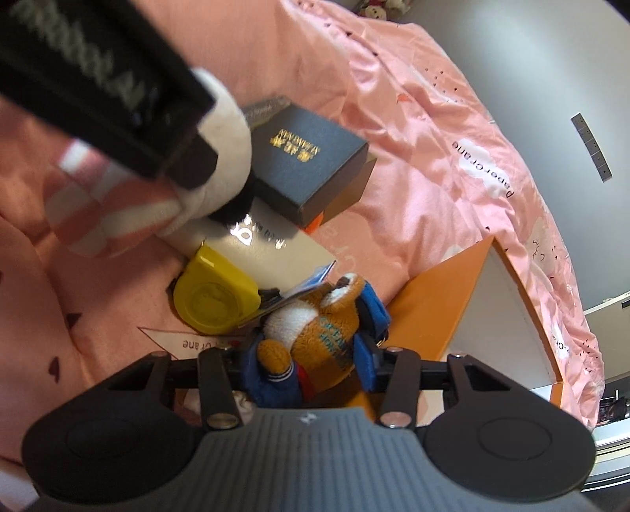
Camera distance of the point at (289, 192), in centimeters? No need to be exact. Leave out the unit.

18

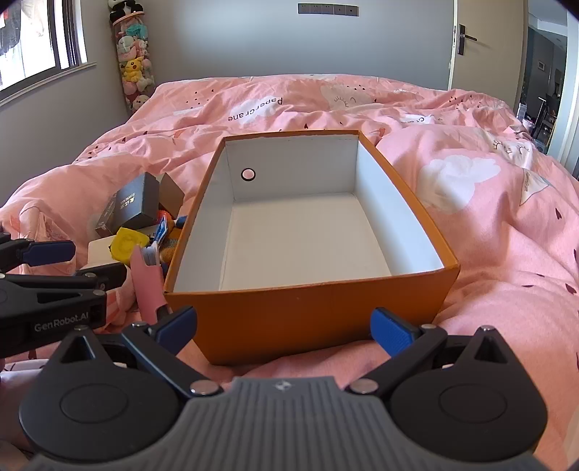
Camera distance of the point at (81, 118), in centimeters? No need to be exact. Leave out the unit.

132

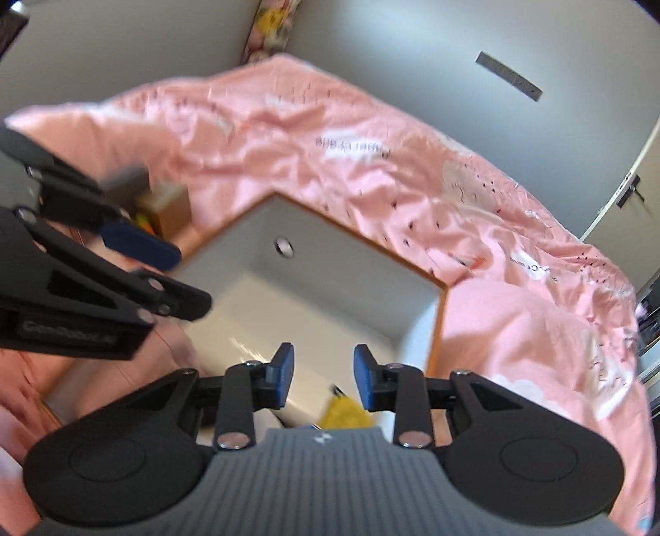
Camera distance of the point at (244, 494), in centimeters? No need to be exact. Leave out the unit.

4

